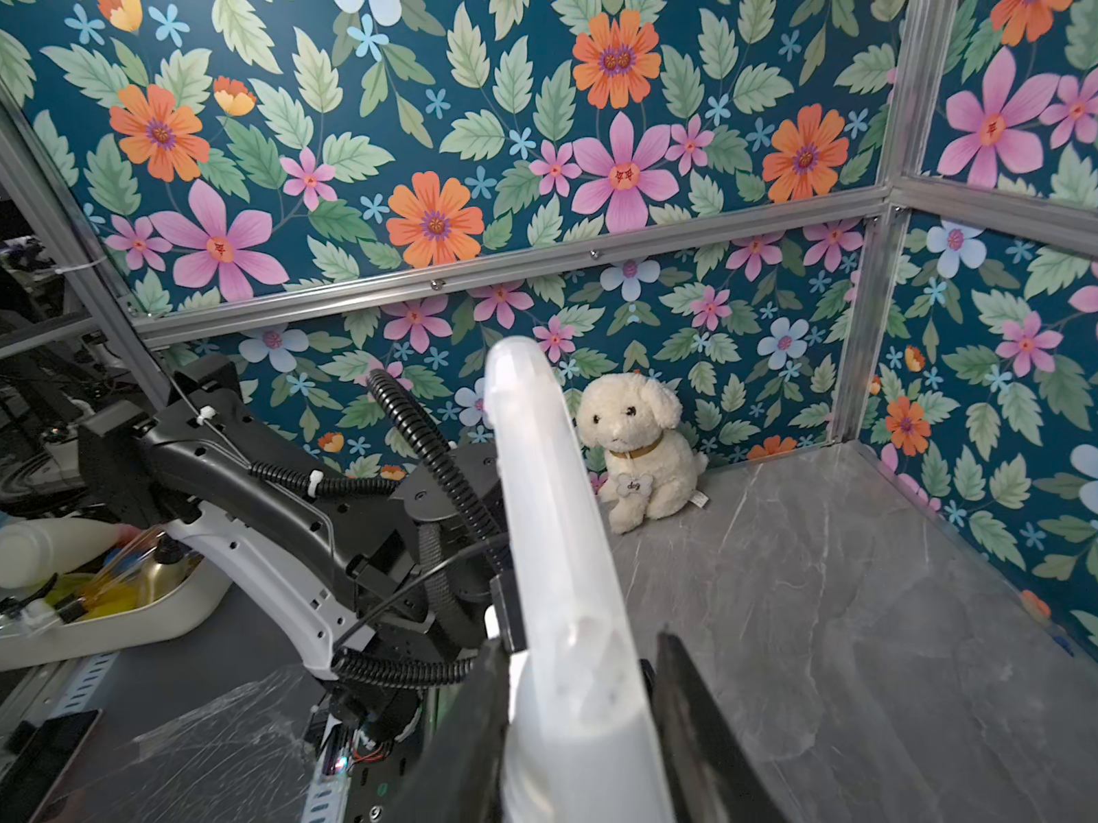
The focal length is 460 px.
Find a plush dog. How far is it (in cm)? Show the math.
Location: (626, 418)
Endpoints: (613, 374), (667, 515)
Size in pixels = √((667 - 613)² + (515 - 374)²) = 151 px
Real size ≈ 22.3 cm
Distance = focal length · real size / size in pixels = 460 · 22.3 / 151 = 67.9 cm
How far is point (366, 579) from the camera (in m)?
0.305
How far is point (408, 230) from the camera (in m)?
0.584
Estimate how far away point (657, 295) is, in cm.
68.2
